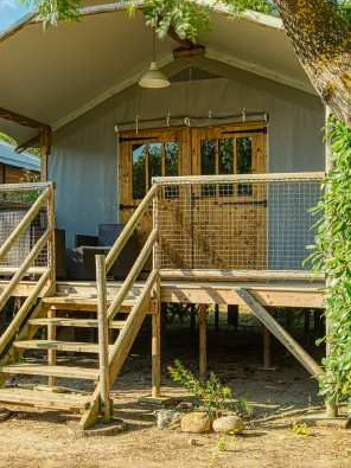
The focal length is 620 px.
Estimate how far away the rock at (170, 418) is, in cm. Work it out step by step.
Edges: (155, 413), (185, 413)
True span ≈ 23.8 cm
Apparent span = 185 − 155 = 30 px
Distance = focal length × true span / apparent span = 620 × 23.8 / 30 = 491.9 cm
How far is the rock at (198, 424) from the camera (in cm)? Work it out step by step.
Edges: (180, 422), (212, 422)
True span ≈ 25.1 cm
Apparent span = 212 − 180 = 32 px
Distance = focal length × true span / apparent span = 620 × 25.1 / 32 = 486.3 cm
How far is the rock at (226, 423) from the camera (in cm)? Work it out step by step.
Edges: (212, 425), (244, 425)
True span ≈ 24.4 cm
Apparent span = 244 − 212 = 32 px
Distance = focal length × true span / apparent span = 620 × 24.4 / 32 = 472.8 cm
